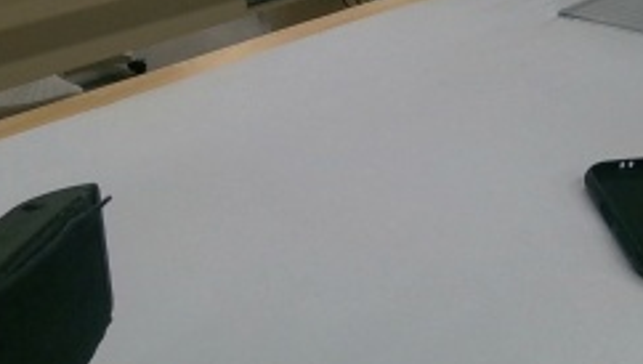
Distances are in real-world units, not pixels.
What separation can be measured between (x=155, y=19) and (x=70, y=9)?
0.682 ft

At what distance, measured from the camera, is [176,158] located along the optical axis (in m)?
0.350

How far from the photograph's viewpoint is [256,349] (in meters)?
0.217

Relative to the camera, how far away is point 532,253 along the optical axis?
0.243 meters

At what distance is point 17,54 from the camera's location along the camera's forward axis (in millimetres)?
1326

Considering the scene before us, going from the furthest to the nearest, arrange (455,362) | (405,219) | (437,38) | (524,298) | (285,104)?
(437,38)
(285,104)
(405,219)
(524,298)
(455,362)

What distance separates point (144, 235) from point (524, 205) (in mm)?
184

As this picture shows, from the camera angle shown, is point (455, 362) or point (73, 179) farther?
point (73, 179)

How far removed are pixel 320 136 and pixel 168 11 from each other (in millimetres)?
1268

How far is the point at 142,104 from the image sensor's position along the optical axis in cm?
42.2

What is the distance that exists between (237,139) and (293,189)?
7.4 cm

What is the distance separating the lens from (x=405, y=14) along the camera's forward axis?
20.95 inches

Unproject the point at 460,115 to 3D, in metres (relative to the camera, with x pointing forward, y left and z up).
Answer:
(0.355, -0.086, 0.041)

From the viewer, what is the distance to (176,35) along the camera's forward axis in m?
1.524

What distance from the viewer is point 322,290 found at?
0.239 meters

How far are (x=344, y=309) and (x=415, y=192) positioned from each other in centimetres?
8.6

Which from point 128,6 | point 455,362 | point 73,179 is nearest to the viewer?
point 455,362

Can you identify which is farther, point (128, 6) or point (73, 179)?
point (128, 6)

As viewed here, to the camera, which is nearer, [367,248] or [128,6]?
[367,248]

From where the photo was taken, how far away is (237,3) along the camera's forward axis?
1.578 m

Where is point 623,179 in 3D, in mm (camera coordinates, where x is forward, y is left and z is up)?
(277, -145, 1)

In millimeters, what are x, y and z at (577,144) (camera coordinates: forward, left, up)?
(311, -138, 20)

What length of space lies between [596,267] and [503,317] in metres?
0.049
